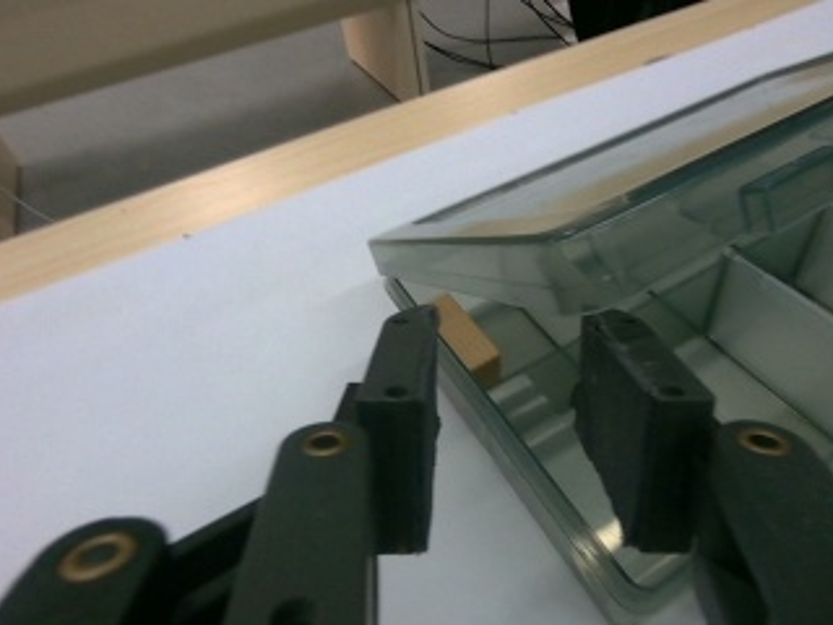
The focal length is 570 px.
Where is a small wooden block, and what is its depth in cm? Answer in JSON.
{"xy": [469, 342], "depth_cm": 18.7}
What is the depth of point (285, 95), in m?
1.960
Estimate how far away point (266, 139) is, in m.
1.751
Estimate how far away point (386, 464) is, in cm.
7.5
